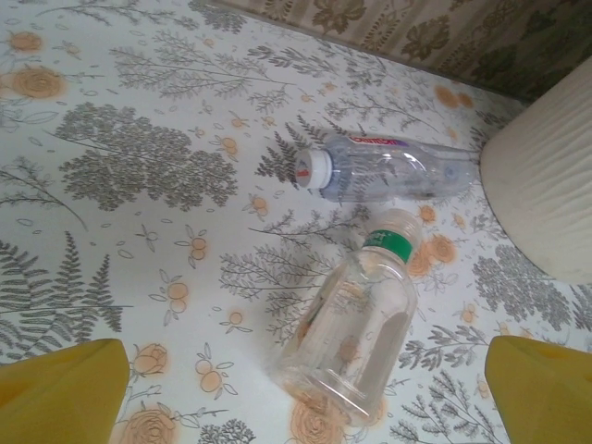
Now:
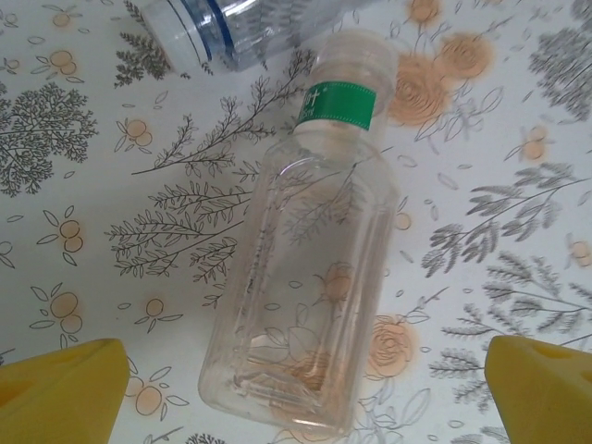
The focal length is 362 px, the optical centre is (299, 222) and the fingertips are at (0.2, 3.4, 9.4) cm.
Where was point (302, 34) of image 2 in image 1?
[364, 198]
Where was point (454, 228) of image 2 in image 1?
[419, 344]
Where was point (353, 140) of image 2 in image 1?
[401, 266]
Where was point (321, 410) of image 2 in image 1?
[363, 401]
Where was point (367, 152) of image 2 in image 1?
[406, 277]
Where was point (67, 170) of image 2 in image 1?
[210, 207]
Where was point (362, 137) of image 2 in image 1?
[404, 267]
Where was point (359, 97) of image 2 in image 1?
[405, 246]
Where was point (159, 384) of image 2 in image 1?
[222, 372]
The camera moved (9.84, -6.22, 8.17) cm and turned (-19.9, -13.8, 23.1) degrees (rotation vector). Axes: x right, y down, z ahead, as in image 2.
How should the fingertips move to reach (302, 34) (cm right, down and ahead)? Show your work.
Match in image 1: (364, 198)
Lens distortion: small
With the camera's turn undone = (364, 198) rotated by (19.9, 13.8, -23.1) degrees = (424, 10)
Shift in x = 424 − 302 = 122 px
Pixels from centre = 424 − 299 = 125 px
Depth = (focal length × move right − pixels from centre × move ahead) ÷ shift = (362 × 9.84 − 125 × 8.17) ÷ 122 = (3562.08 − 1021.25) ÷ 122 = 2540.83 ÷ 122 = 20.8 cm
Right of the camera = (x − centre x) × depth ÷ focal length = (302 − 299) × 20.8 ÷ 362 = 0.2 cm
Down from the camera = (y − centre y) × depth ÷ focal length = (34 − 222) × 20.8 ÷ 362 = -10.8 cm
Offset = (right, down, depth) − fingertips = (0.2, -10.8, 20.8) − (0.2, 3.4, 9.4) = (0.0, -14.2, 11.4) cm
Between the fingers? no
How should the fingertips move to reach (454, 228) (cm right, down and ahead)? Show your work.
Match in image 1: (419, 344)
Lens distortion: small
With the camera's turn undone = (419, 344) rotated by (19.9, 13.8, -23.1) degrees = (537, 144)
Shift in y = 144 − 228 = -84 px
Pixels from centre = 144 − 222 = -78 px
Depth = (focal length × move down − pixels from centre × move ahead) ÷ shift = (362 × (-6.22) − (-78) × 8.17) ÷ (-84) = (-2251.64 − (-637.26)) ÷ (-84) = -1614.38 ÷ (-84) = 19.2 cm
Right of the camera = (x − centre x) × depth ÷ focal length = (454 − 299) × 19.2 ÷ 362 = 8.2 cm
Down from the camera = (y − centre y) × depth ÷ focal length = (228 − 222) × 19.2 ÷ 362 = 0.3 cm
Offset = (right, down, depth) − fingertips = (8.2, 0.3, 19.2) − (0.2, 3.4, 9.4) = (8.0, -3.1, 9.8) cm
Between the fingers? no
